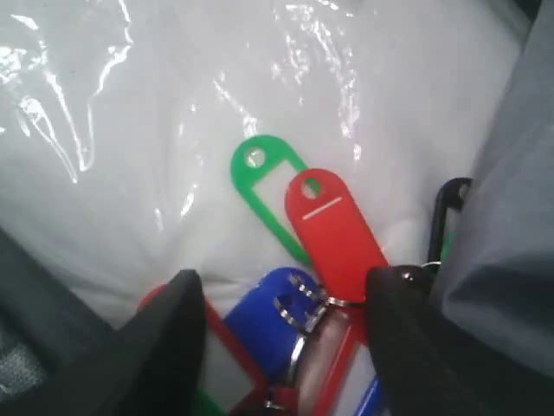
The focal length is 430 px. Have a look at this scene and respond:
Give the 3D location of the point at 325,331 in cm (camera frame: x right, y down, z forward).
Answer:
(1.5, 4.3, 12.9)

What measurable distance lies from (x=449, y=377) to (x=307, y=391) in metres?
0.07

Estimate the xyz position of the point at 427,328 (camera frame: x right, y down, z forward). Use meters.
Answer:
(0.029, 0.027, 0.084)

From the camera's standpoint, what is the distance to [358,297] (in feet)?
0.42

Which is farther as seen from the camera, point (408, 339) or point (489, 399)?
point (408, 339)

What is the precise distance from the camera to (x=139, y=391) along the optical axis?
0.07m

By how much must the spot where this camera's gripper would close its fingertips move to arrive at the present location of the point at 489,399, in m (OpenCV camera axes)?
(0.028, -0.005, -0.060)

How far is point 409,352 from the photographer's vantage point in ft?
0.28

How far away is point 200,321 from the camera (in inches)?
4.46

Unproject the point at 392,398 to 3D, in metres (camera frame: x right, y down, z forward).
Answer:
(0.026, 0.047, 0.097)

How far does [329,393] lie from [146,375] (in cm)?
6.7

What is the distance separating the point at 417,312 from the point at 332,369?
47 mm

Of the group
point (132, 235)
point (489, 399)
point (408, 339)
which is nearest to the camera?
point (489, 399)

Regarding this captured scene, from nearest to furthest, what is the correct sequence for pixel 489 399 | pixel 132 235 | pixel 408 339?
pixel 489 399
pixel 408 339
pixel 132 235

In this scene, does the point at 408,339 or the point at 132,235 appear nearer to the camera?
the point at 408,339

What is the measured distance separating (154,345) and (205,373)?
37 mm

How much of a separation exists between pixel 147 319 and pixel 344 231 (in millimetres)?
65

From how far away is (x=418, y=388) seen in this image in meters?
0.08

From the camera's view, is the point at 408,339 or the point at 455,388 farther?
the point at 408,339

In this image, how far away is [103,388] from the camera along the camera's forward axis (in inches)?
2.65

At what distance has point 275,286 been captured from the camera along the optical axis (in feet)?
0.42

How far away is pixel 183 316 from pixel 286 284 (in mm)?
38

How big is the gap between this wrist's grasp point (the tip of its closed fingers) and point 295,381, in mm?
23

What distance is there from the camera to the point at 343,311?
0.13m

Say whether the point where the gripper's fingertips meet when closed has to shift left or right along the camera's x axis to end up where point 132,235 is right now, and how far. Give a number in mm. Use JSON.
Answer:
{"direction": "left", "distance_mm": 44}

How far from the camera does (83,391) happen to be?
0.07 m
